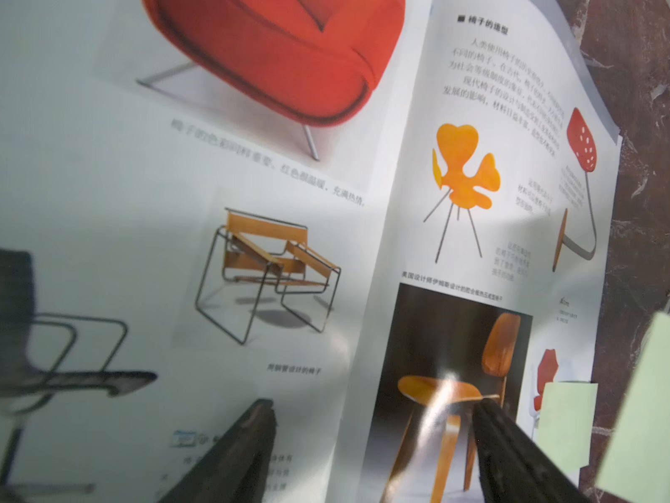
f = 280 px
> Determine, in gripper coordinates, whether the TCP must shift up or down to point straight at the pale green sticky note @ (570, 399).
down
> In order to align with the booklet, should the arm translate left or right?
left
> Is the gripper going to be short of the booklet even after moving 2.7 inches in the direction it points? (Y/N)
N
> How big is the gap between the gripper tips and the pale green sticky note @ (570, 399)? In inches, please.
6.2 inches
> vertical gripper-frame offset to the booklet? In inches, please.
2.2 inches up
